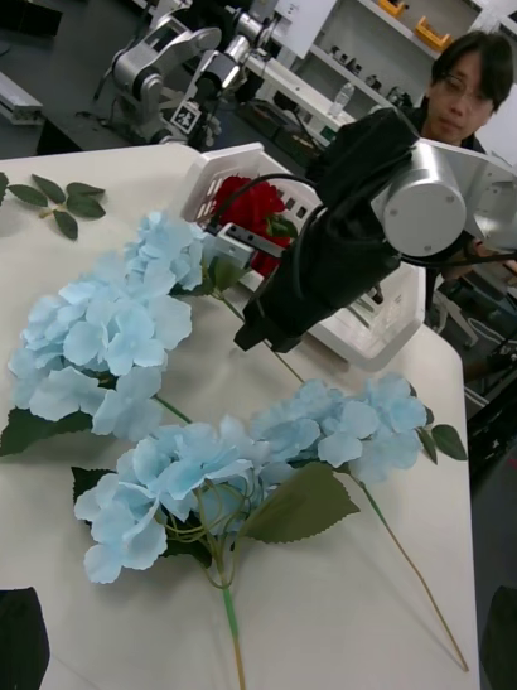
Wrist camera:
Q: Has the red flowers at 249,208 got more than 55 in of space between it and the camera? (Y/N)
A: N
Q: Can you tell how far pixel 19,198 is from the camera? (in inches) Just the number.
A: 22.0
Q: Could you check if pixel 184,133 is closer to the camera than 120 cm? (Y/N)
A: N
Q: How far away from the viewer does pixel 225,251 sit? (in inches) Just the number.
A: 19.6
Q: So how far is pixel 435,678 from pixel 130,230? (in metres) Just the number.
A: 0.592
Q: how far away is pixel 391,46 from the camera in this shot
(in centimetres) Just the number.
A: 494.3
